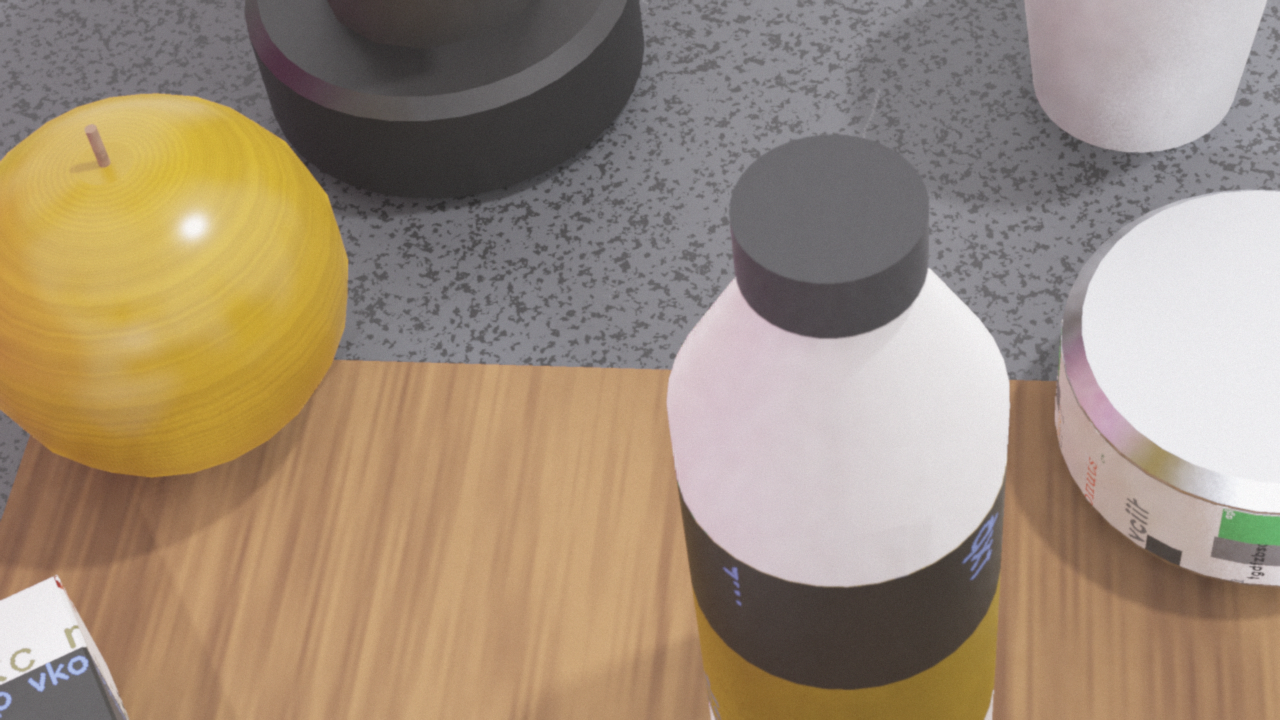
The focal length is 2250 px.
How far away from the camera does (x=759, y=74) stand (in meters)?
0.570

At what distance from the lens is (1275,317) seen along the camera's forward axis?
18.19 inches

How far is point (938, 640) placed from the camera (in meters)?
0.389

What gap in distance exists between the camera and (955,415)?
1.164 feet

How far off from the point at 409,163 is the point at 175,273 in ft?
0.327

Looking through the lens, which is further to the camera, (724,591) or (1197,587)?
(1197,587)

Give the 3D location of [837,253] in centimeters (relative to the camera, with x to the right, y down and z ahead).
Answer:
(2.9, -1.6, 33.1)

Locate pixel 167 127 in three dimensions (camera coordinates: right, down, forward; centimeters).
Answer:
(-9.9, -4.9, 46.9)

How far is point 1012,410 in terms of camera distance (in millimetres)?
497

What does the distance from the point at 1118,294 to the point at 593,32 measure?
145 mm

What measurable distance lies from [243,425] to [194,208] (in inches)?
1.90

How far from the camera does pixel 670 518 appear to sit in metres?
0.488

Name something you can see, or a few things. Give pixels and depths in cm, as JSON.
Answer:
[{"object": "bottle", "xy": [841, 454], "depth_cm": 34.9}]

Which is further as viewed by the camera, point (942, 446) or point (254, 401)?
point (254, 401)

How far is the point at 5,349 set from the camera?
1.511 ft

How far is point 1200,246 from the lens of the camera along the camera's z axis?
47.6 centimetres

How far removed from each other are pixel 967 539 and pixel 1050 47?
7.56 inches

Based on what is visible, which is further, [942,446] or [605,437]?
[605,437]
